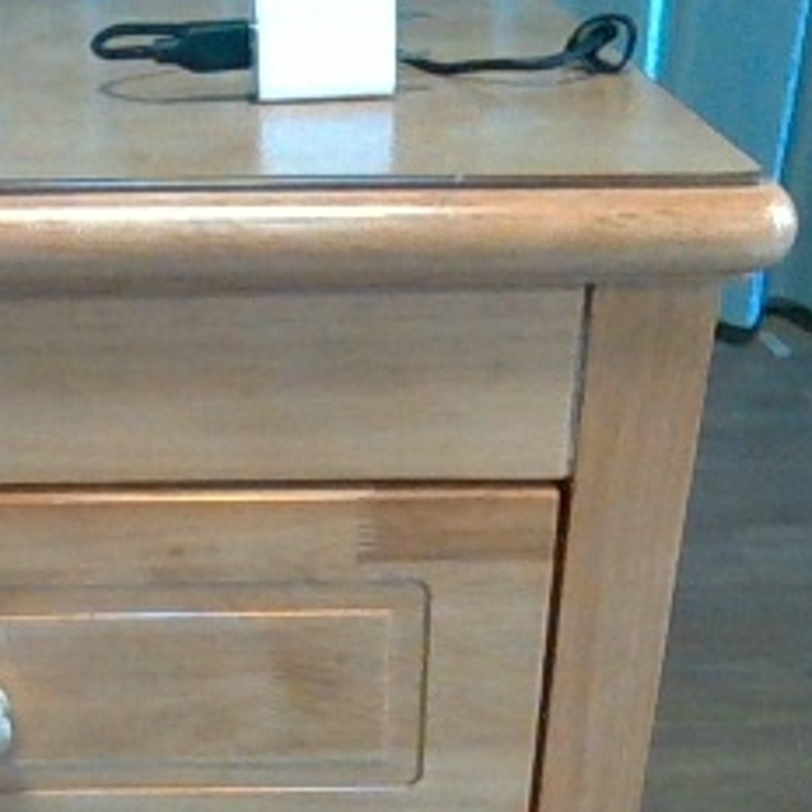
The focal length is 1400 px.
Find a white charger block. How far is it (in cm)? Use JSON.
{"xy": [327, 33], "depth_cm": 45.5}
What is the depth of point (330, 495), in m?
0.425
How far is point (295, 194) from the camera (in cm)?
37.1
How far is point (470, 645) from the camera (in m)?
0.452
